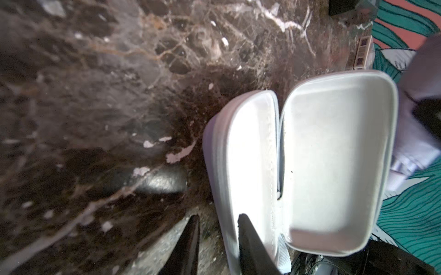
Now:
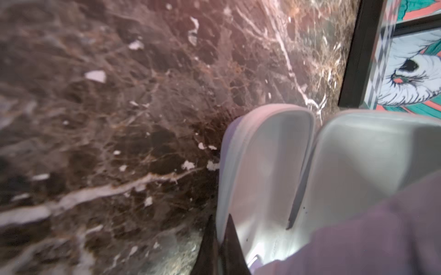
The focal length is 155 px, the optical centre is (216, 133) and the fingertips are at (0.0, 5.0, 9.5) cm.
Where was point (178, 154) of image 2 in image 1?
[119, 166]
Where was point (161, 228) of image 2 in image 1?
[138, 240]
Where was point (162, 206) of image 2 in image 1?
[128, 222]
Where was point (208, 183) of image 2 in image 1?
[177, 175]
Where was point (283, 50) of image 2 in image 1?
out of view
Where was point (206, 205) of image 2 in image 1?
[184, 196]
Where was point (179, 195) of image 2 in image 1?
[144, 203]
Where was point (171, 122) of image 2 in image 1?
[87, 138]
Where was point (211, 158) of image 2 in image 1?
[169, 150]
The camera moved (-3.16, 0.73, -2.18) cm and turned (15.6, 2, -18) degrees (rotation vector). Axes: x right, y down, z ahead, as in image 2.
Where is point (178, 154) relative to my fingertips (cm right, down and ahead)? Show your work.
Same point in image 1: (119, 166)
Lens distortion: small
Corrected for the turn = (119, 166) rotated by (-15.6, -2, 18) degrees = (91, 177)
Parallax in x = 91 - 178 = -87 px
Pixels from centre = 91 - 216 = -125 px
Depth = (focal length * move right - pixels from centre * move ahead) / parallax = (155 * (-3.16) - (-125) * (-2.18)) / (-87) = (-489.8 - 272.5) / (-87) = -762.3 / (-87) = 8.8 cm
Right of the camera = (x - centre x) * depth / focal length = (178 - 216) * 8.8 / 155 = -2.2 cm
Down from the camera = (y - centre y) * depth / focal length = (154 - 133) * 8.8 / 155 = 1.2 cm
From the fingertips = (right, down, depth) - fingertips = (-2.2, 1.2, 8.8) - (0.0, 5.0, 9.5) = (-2.2, -3.8, -0.7) cm
Between the fingers? no
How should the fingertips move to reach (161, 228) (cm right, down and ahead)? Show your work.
Same point in image 1: (138, 240)
Lens distortion: small
Corrected for the turn = (138, 240) rotated by (-15.6, -2, 18) degrees = (65, 279)
Parallax in x = 65 - 161 = -96 px
Pixels from centre = 65 - 216 = -151 px
Depth = (focal length * move right - pixels from centre * move ahead) / parallax = (155 * (-3.16) - (-151) * (-2.18)) / (-96) = (-489.8 - 329.18) / (-96) = -818.98 / (-96) = 8.5 cm
Right of the camera ≈ -3.1 cm
Down from the camera ≈ 4.9 cm
From the fingertips = (right, down, depth) - fingertips = (-3.1, 4.9, 8.5) - (0.0, 5.0, 9.5) = (-3.1, -0.1, -1.0) cm
Between the fingers? maybe
